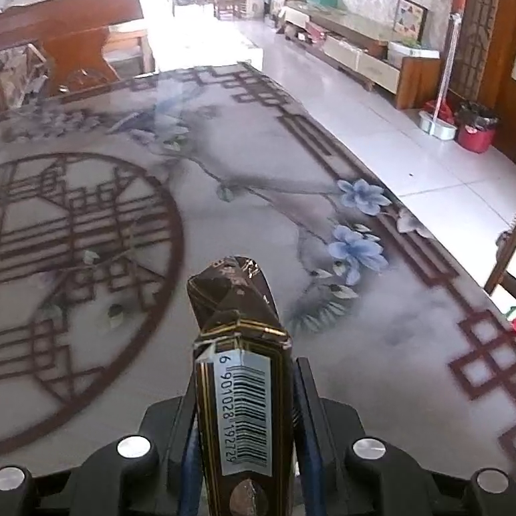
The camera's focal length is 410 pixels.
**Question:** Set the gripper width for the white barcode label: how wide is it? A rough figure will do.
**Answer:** 1 cm

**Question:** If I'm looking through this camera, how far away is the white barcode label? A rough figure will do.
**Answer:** 8 cm

